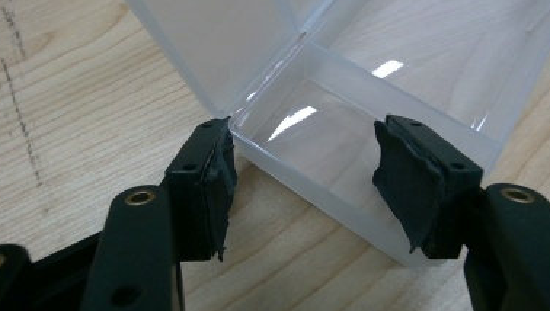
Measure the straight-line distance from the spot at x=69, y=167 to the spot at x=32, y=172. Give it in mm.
12 mm
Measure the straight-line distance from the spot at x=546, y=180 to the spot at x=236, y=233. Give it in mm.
107 mm
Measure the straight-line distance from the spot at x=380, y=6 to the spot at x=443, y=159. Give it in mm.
99 mm
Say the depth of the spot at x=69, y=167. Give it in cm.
11.2 cm
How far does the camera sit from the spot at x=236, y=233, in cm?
10.2 cm
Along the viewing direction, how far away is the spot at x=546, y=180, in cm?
10.5 cm
